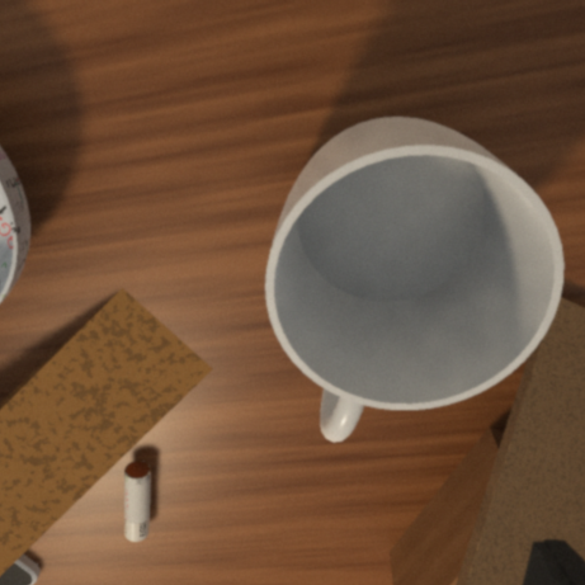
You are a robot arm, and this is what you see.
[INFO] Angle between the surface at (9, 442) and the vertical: 72 deg
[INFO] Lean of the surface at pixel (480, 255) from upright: 8 deg
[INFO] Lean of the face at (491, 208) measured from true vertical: 7 deg
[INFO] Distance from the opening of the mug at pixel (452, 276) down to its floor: 7.2 cm
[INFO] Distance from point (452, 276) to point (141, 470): 19.5 cm
